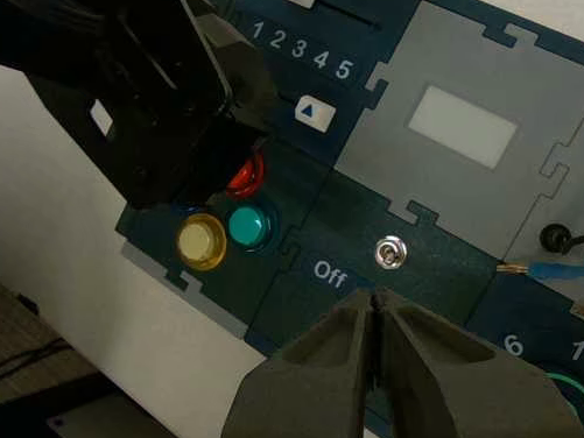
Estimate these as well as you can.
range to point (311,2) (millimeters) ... 271
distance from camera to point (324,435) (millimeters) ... 70
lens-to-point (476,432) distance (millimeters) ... 67
